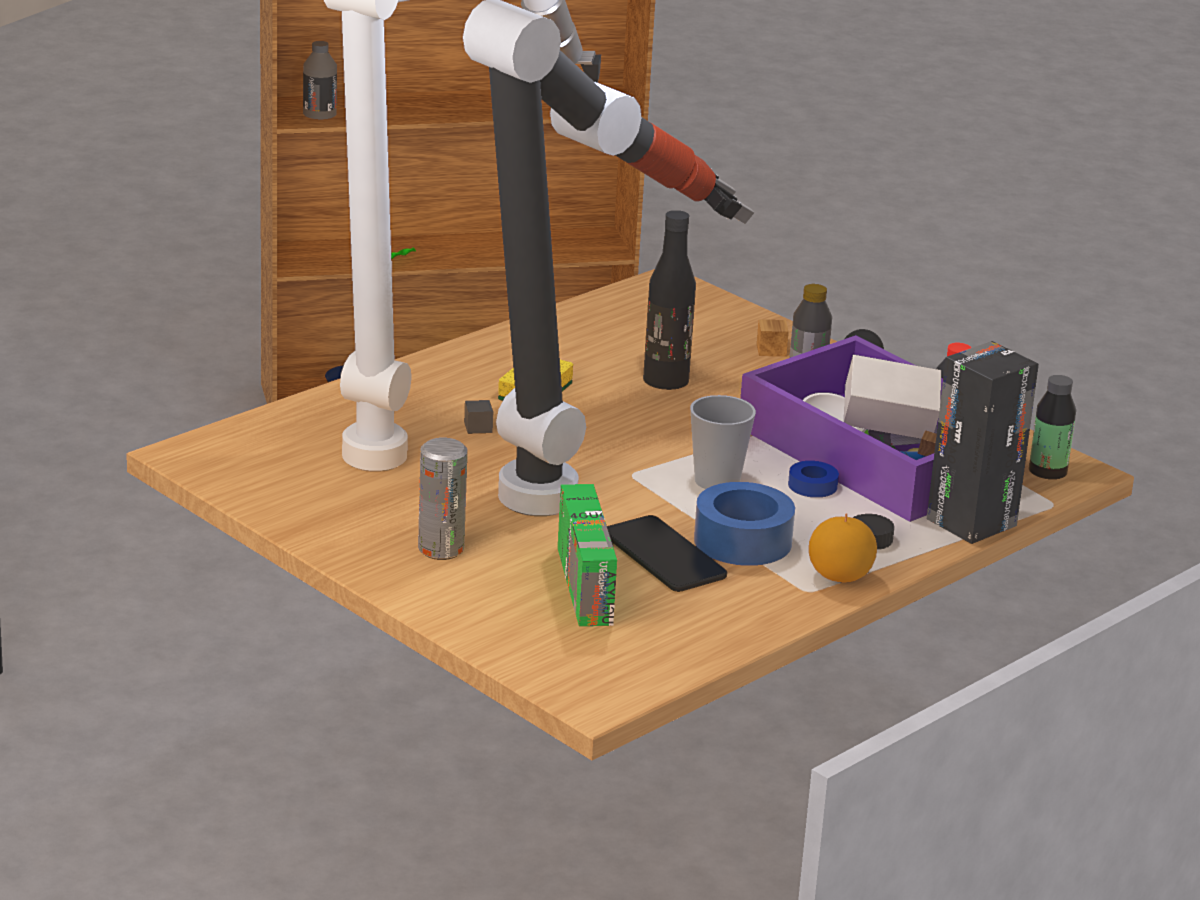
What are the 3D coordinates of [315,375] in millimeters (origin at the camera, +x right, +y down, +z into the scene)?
(-557, -146, 5625)

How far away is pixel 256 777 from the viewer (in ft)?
14.451

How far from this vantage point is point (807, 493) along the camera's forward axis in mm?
3453

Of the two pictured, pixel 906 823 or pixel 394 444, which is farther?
pixel 394 444

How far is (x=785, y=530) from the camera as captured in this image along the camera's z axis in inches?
130.00

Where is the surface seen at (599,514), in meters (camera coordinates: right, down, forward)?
(-0.001, 0.072, 3.215)

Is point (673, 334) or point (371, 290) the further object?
point (673, 334)

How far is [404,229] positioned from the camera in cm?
552.6

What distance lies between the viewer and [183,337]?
18.955 feet

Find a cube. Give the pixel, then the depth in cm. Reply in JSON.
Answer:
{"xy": [478, 416], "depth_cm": 354.9}

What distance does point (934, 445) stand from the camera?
344.5 cm

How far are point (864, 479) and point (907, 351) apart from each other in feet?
8.116

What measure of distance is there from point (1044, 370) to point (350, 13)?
2.951 meters

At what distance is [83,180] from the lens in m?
6.478

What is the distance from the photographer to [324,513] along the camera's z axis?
335.9 centimetres

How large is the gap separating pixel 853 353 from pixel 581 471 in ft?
1.410

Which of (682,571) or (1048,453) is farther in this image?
(1048,453)

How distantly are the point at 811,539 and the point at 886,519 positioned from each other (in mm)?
149
